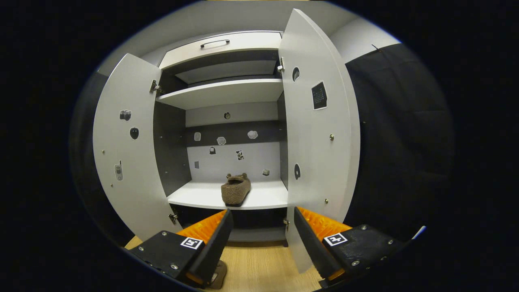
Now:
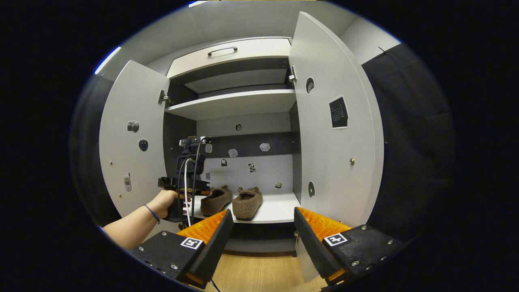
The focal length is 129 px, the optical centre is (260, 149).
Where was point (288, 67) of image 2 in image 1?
[277, 59]
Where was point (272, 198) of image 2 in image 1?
[260, 185]
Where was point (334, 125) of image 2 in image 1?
[315, 106]
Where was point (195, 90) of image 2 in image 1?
[185, 80]
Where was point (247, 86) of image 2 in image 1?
[236, 76]
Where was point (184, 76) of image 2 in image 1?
[175, 67]
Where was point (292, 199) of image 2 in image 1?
[280, 186]
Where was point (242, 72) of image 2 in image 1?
[232, 63]
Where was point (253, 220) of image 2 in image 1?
[242, 206]
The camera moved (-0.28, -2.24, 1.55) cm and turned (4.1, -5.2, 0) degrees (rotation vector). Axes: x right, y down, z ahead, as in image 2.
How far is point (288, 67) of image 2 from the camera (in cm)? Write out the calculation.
Match in image 1: (277, 59)
Lens distortion: too large to triangulate
Depth ≈ 44.4 cm
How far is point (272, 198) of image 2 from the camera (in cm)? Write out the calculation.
Match in image 1: (260, 185)
Lens distortion: too large to triangulate
Depth ≈ 55.1 cm
